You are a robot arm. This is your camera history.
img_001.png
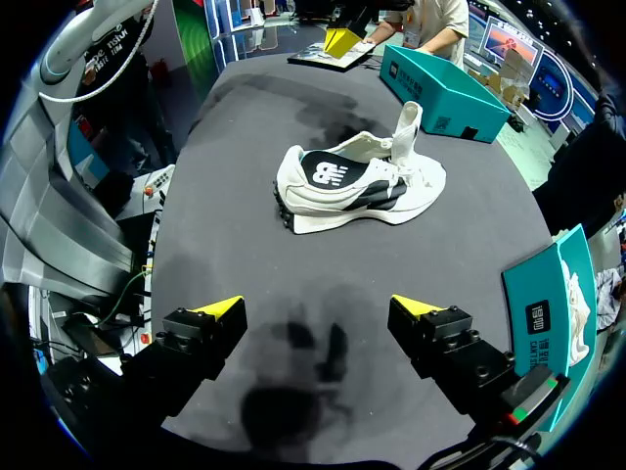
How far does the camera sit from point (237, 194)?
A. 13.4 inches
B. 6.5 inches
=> A
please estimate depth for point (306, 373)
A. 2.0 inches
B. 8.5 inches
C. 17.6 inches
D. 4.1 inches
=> B
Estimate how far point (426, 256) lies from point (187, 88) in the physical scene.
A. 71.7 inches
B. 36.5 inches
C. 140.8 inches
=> C
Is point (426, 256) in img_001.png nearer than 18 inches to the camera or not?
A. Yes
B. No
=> A
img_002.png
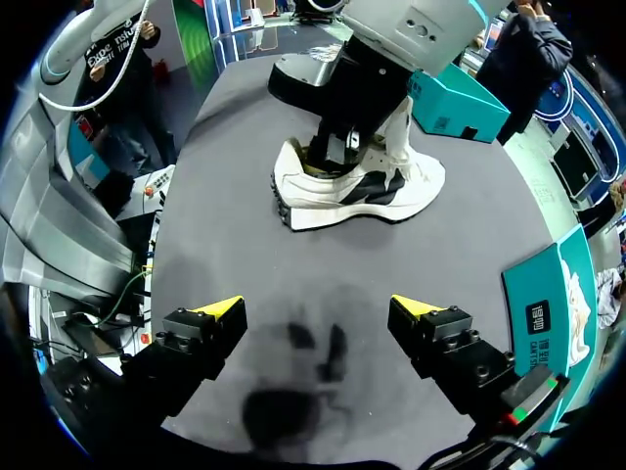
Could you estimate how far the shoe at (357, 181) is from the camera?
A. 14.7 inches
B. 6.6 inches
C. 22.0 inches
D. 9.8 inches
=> D
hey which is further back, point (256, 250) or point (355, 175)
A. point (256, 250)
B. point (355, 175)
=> A
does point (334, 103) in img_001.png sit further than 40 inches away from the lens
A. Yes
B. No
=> B
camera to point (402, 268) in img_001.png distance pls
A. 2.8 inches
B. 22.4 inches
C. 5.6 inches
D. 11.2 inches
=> D
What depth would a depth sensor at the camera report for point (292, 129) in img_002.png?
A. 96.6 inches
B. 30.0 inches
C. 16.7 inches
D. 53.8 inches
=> C
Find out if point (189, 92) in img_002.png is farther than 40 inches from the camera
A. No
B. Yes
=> B
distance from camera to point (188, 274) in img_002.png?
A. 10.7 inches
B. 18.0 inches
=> A
